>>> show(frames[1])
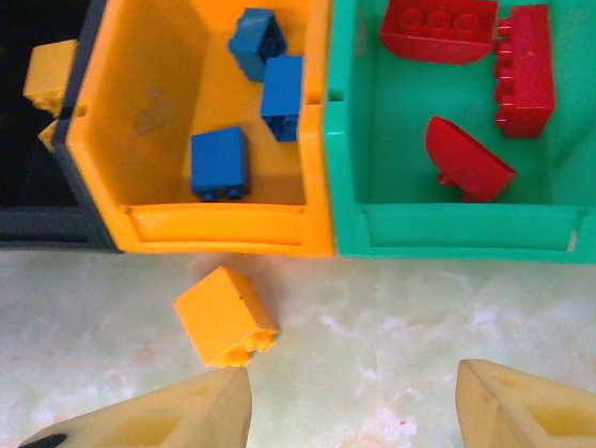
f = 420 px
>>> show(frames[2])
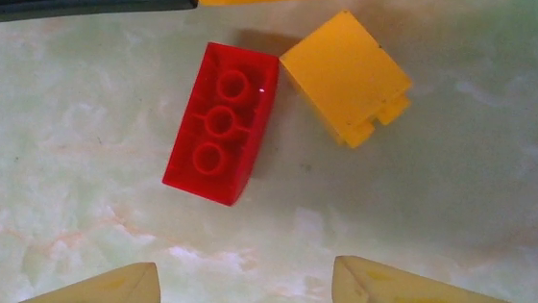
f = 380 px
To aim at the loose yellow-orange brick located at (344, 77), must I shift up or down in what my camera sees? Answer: It's up.
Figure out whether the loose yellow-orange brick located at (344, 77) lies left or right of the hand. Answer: Right, no doubt.
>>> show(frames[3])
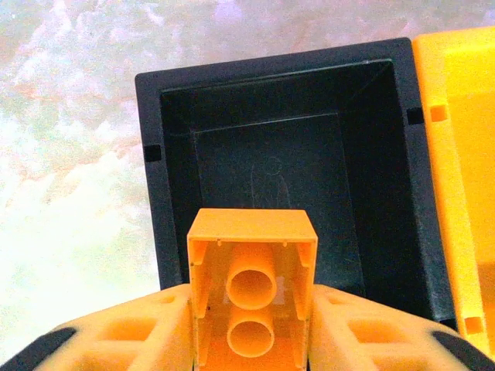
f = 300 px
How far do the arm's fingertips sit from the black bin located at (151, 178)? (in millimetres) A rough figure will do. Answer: The gap is 61 mm.
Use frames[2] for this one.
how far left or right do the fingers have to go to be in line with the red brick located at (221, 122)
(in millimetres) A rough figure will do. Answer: 9 mm to the left.
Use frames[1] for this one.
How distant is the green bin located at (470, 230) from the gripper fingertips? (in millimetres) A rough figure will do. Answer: Estimated at 112 mm.
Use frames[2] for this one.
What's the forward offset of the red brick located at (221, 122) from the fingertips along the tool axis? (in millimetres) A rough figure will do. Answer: Roughly 78 mm ahead of the tips.
